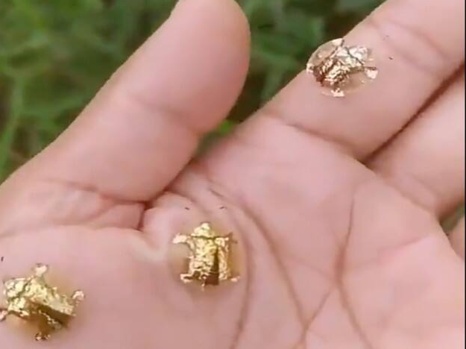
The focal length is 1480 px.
Estimate depth: the metallic gold shell at (38, 303). No need to be exact.

about 26cm

Point (78, 10) is how far from the camera? No need to be exact.

about 32cm

Depth to point (38, 100), please. No need to be exact.

about 32cm

